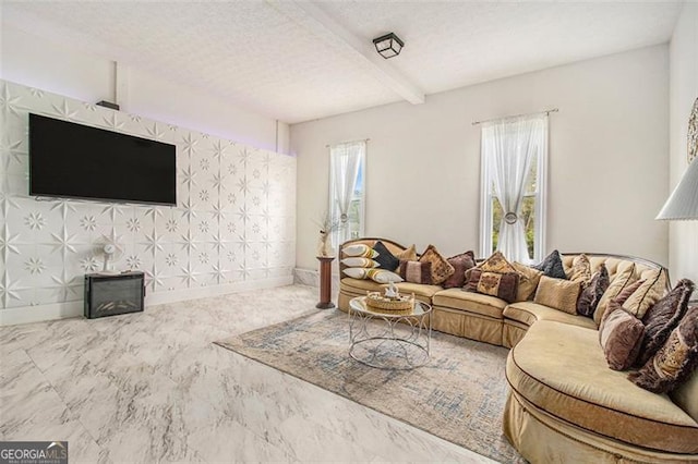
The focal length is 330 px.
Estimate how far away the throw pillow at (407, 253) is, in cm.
457.2
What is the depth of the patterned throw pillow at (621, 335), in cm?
170.1
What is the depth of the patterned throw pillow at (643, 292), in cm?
204.1
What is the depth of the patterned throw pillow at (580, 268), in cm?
322.1
